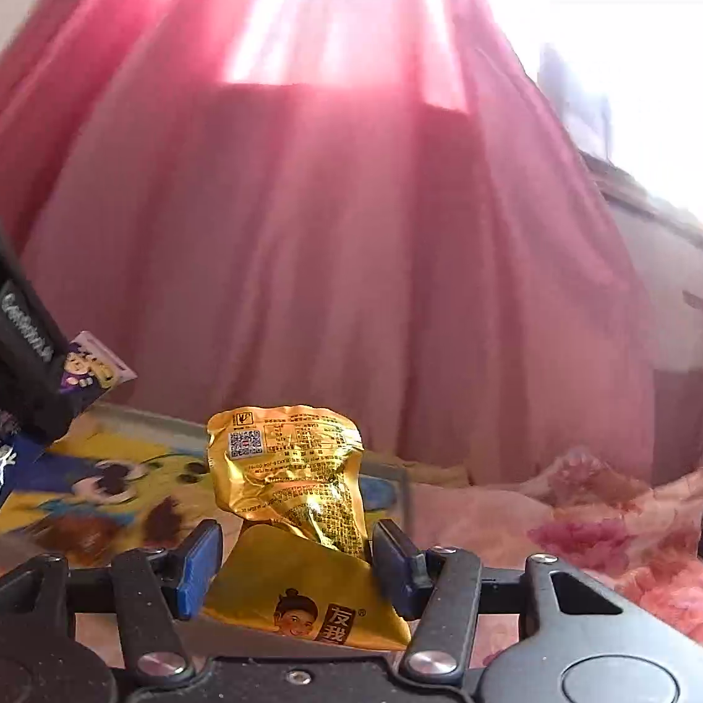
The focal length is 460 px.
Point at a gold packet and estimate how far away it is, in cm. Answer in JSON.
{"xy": [284, 466], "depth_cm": 14.9}
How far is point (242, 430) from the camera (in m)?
0.16
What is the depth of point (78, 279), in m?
0.54
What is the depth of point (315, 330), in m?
0.57
